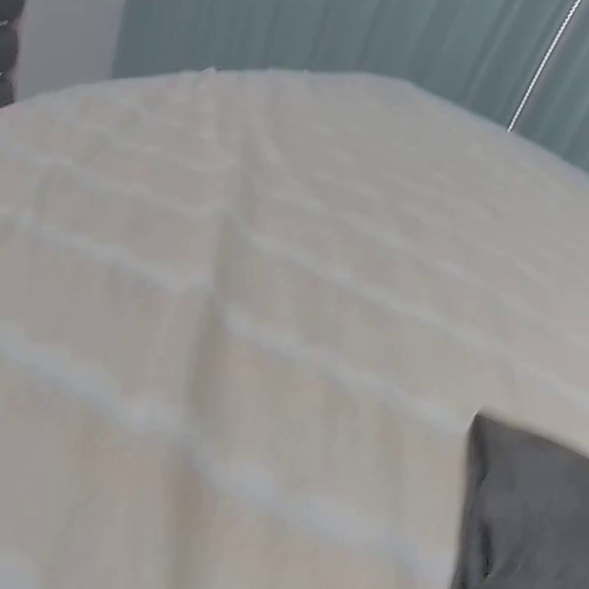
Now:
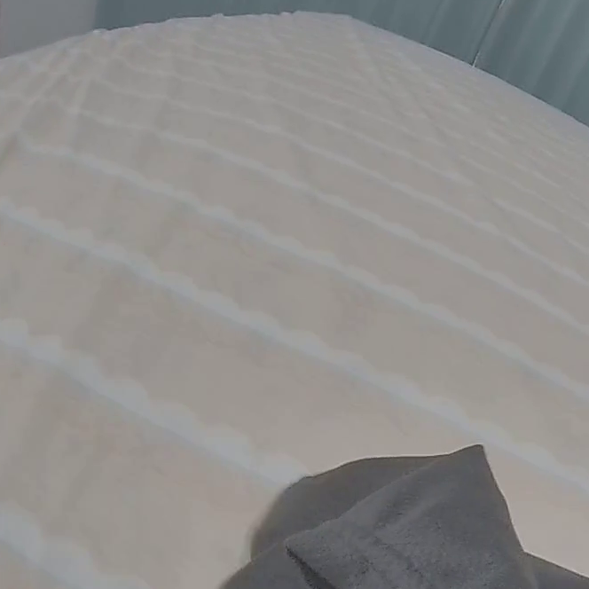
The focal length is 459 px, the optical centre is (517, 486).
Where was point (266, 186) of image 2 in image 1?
[531, 276]
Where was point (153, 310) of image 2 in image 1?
[554, 399]
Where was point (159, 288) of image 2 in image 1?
[542, 378]
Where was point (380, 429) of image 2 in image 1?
out of view
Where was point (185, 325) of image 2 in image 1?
[585, 417]
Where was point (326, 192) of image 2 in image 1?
[571, 285]
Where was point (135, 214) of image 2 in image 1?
[460, 292]
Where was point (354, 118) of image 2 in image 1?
[521, 201]
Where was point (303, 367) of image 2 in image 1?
out of view
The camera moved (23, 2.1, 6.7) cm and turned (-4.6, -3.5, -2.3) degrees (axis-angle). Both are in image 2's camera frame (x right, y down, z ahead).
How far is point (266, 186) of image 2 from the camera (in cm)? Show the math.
Same point in image 1: (531, 276)
Lens distortion: too large to triangulate
Estimated depth: about 28.1 cm
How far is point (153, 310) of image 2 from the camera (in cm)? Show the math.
Same point in image 1: (554, 399)
Lens distortion: too large to triangulate
Estimated depth: about 19.2 cm
